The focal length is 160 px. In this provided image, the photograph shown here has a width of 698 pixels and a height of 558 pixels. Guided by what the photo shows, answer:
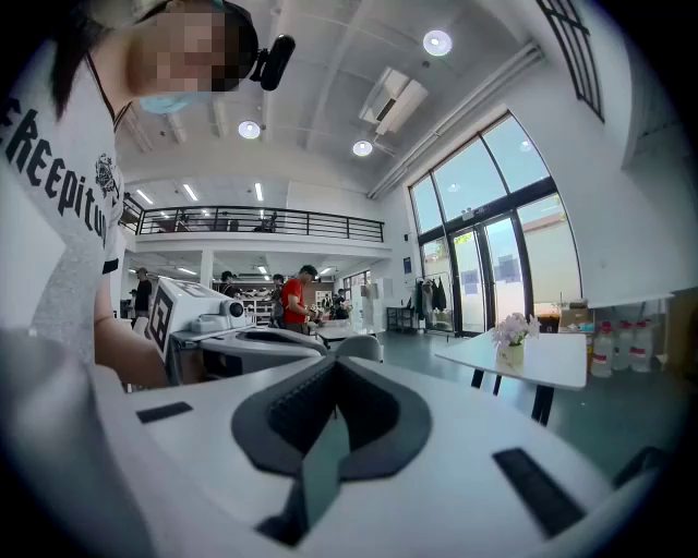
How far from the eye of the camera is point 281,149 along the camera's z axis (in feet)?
12.382

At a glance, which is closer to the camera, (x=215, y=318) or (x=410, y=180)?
(x=215, y=318)

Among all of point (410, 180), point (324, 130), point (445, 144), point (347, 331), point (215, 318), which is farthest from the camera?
point (410, 180)

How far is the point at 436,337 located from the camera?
3.632m

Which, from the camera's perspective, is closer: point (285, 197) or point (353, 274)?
point (285, 197)

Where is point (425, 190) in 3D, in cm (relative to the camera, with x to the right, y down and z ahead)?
(241.5, -245.6, 401.4)

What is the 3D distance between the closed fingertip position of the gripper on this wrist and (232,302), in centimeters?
13.5

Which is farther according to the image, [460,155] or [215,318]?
[460,155]

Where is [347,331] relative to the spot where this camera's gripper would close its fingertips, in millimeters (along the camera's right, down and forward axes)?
(80, 517, 1547)

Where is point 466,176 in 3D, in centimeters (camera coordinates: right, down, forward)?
(289.4, -232.6, 287.4)

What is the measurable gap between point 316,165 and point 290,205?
1.470 meters

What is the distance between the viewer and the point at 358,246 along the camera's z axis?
4885 millimetres

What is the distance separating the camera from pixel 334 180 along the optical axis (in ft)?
15.127

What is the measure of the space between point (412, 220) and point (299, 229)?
10.623 ft

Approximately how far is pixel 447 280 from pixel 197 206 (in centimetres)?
674.7

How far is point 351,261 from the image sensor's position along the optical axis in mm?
5488

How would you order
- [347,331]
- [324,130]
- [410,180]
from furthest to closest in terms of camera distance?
[410,180], [324,130], [347,331]

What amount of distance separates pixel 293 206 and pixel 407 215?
10.603 feet

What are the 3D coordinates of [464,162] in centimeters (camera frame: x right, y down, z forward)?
(289.9, -267.8, 284.4)

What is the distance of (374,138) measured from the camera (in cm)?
353.7

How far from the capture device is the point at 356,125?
3.353m

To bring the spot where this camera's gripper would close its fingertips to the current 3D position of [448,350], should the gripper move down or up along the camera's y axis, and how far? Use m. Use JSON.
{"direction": "down", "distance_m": 0.351}

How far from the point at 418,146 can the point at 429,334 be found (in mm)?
4857

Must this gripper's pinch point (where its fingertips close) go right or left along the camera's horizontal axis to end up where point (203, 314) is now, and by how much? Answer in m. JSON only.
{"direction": "left", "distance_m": 0.138}

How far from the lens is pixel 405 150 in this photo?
12.036 ft

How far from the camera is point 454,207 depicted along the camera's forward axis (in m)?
3.307

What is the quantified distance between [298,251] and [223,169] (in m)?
3.141
